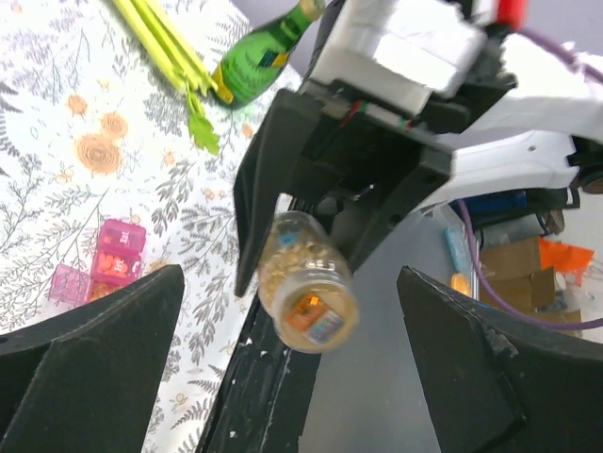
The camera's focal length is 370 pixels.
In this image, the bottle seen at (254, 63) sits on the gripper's left.
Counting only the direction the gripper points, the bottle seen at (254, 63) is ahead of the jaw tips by 14.2 inches.
